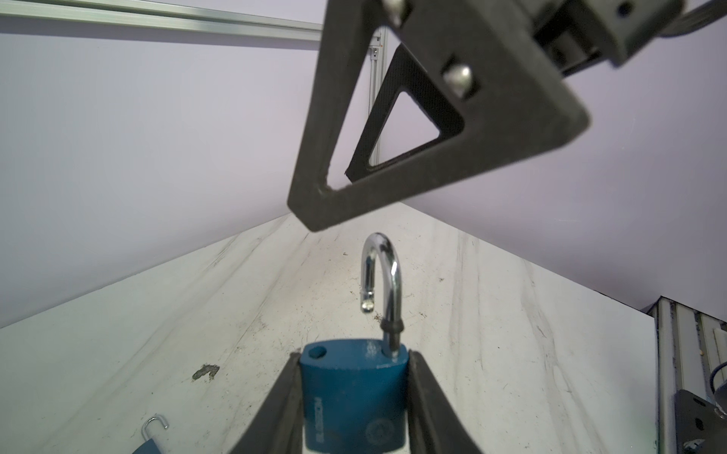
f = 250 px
**So how far away from us is the surface at (325, 318) in this picture in cm?**
Approximately 41.7 cm

**The surface at (185, 267) vs the surface at (573, 361), which is nearer the lens?**
The surface at (573, 361)

**How far is the surface at (66, 221) beyond the surface at (409, 412) as seen from the camera in cm?**
Approximately 32.0 cm

